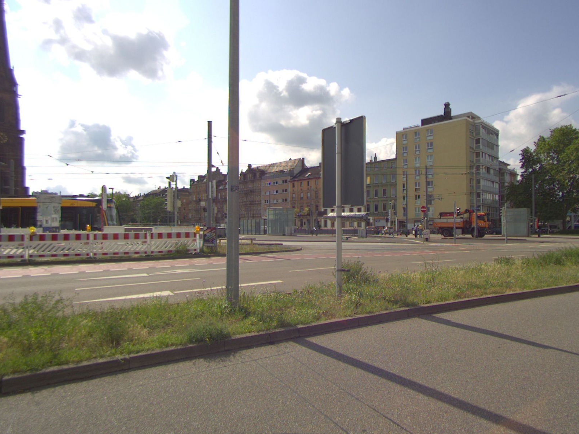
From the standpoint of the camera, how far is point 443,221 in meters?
51.2

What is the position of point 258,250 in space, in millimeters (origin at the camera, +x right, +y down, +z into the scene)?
(-1573, 1642, 18110)

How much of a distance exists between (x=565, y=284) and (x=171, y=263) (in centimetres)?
1135

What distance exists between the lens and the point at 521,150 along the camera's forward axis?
72.9 metres

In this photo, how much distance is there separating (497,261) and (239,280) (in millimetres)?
8544

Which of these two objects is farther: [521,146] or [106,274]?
[521,146]

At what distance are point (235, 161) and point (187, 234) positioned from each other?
11535 mm

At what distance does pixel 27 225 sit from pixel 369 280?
21.1m

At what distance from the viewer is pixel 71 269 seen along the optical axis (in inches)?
437

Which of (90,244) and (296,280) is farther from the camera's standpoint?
(90,244)

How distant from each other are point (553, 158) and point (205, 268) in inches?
3041

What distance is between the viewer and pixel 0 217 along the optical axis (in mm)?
23977

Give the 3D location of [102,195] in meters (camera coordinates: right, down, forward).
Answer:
(-10.38, -1.18, 19.96)

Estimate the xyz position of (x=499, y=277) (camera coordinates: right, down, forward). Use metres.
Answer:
(5.15, 1.43, 8.67)

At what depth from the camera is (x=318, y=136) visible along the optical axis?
24.2 feet

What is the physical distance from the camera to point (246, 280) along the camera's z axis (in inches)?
366

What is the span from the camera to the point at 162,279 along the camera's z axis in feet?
31.1

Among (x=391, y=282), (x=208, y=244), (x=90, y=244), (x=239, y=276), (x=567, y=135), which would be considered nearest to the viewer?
(x=391, y=282)

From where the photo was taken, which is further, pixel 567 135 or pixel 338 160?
pixel 567 135

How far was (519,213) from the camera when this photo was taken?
54608 millimetres

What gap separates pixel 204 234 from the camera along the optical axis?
17024 millimetres

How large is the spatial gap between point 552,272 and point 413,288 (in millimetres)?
4619

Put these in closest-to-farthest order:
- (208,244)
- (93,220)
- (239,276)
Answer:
(239,276) < (208,244) < (93,220)
